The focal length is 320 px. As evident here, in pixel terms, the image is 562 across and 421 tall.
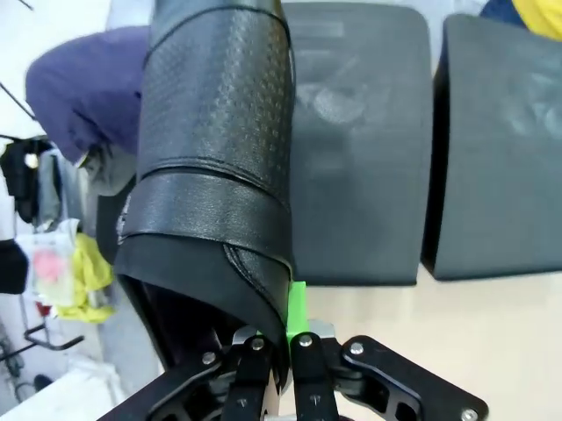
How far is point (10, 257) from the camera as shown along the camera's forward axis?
3.349 feet

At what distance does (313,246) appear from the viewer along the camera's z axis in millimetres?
282

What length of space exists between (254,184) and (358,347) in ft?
0.225

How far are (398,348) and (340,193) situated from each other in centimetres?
21.7

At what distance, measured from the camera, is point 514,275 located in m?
0.274

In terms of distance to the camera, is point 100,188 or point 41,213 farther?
point 41,213

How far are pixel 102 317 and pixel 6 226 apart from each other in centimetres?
87.9

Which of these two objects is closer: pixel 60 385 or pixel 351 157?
pixel 351 157

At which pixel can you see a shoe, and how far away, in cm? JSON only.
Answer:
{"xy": [212, 158], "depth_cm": 10.4}

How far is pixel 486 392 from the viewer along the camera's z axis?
336 millimetres

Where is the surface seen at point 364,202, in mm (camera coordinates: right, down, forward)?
(70, -11, 267)

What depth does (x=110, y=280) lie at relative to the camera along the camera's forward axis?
130.2cm

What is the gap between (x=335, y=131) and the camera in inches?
9.96

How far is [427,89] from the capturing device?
23.4 cm

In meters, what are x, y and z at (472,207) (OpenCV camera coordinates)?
(0.176, -0.007, 0.260)

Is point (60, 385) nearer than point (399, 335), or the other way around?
point (399, 335)

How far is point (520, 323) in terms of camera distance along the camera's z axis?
12.97 inches

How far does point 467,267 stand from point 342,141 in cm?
17.6
